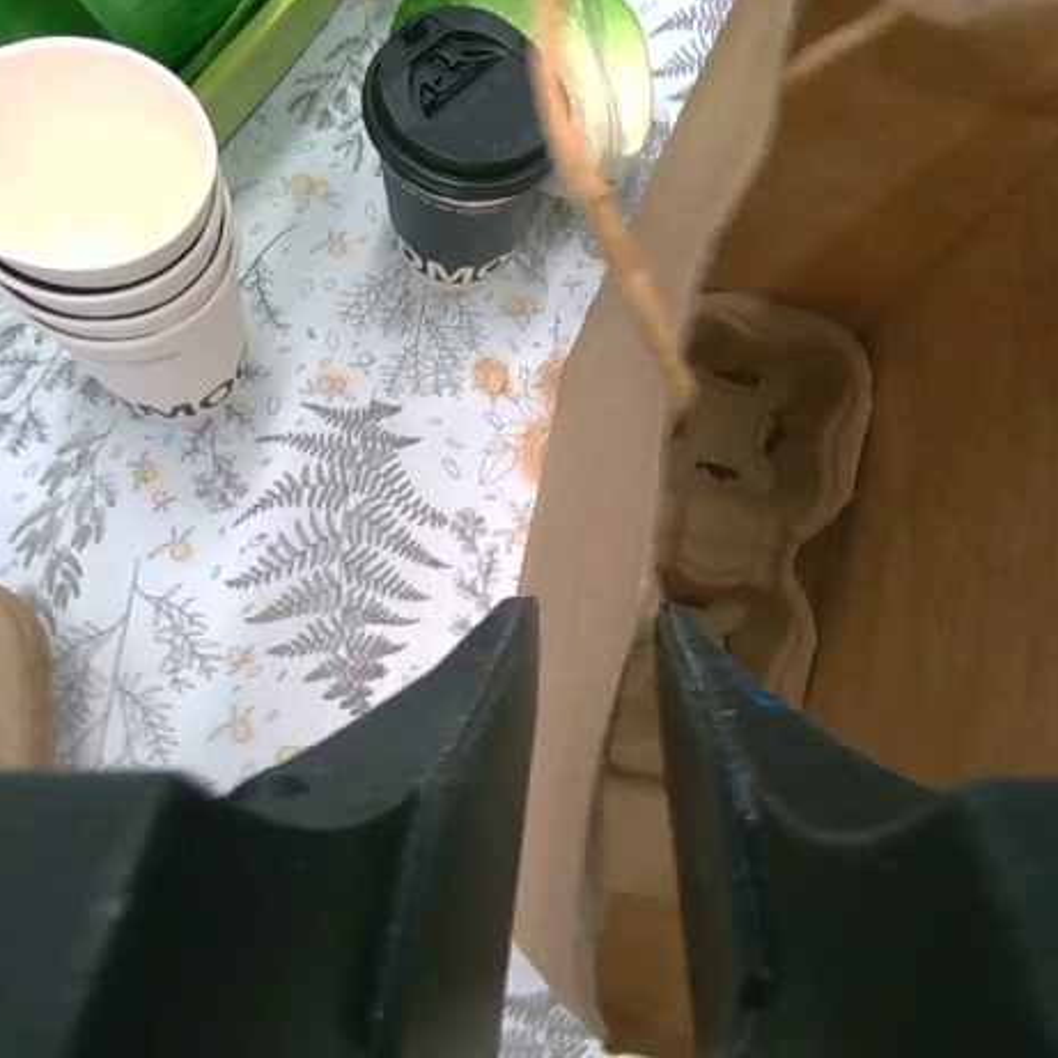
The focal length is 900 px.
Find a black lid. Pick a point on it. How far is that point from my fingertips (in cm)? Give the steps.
Where the fingertips would meet: at (595, 624), depth ≈ 14.9 cm
Black lid: at (450, 118), depth ≈ 37.5 cm
Ahead = object depth - fingertip depth = 37.5 - 14.9 = 22.6 cm
Right of the fingertips ≈ -6.3 cm
Down from the fingertips ≈ -18.4 cm
Straight-line distance = √(ahead² + right² + down²) = √(22.6² + (-6.3)² + (-18.4)²) = 29.8 cm
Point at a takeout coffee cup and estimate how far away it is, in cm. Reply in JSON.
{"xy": [67, 152], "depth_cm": 29.1}
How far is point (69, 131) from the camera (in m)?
0.293
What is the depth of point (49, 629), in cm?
39.3
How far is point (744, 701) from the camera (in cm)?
9.9
